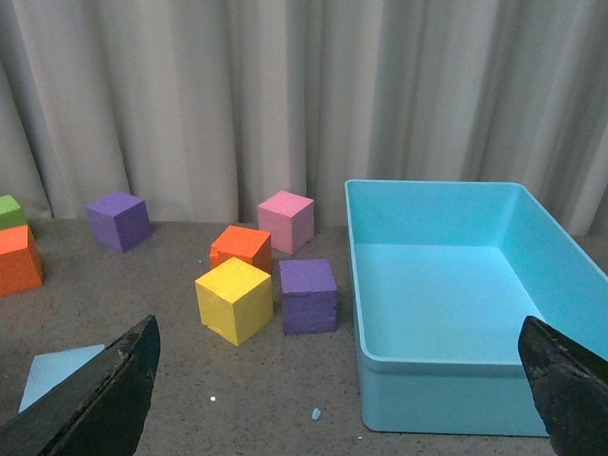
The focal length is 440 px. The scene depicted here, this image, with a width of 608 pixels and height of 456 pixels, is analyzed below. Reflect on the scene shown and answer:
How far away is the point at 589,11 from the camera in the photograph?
21.36 inches

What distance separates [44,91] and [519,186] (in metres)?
0.66

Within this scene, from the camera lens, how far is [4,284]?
53.9 centimetres

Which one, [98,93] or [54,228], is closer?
[98,93]

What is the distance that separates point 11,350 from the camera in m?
0.47

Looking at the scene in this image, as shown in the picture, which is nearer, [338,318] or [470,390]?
[470,390]

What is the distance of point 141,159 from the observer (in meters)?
0.68

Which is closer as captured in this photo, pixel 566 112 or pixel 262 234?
pixel 262 234

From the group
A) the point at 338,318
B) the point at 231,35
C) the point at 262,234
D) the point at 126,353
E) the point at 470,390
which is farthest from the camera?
the point at 231,35

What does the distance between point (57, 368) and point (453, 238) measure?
0.52m

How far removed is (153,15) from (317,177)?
0.33 meters

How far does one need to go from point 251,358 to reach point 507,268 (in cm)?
37.1

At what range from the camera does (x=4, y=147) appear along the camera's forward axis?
2.102 feet

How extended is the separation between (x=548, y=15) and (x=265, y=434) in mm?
614

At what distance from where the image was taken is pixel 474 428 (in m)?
0.37

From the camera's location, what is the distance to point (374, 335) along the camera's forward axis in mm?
486

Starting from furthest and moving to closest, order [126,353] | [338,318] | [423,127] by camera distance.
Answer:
[423,127] → [338,318] → [126,353]

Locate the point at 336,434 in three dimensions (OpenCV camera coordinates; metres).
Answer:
(0.028, 0.182, 0.382)

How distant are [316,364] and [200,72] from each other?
40.7 centimetres

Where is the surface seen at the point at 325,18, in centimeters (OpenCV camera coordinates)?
(2.9, -28.8, 59.7)

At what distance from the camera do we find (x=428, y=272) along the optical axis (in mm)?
590

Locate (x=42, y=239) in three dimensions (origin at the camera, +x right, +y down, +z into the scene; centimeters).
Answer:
(-40.5, 1.8, 66.4)

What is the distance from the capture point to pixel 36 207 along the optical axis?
709mm
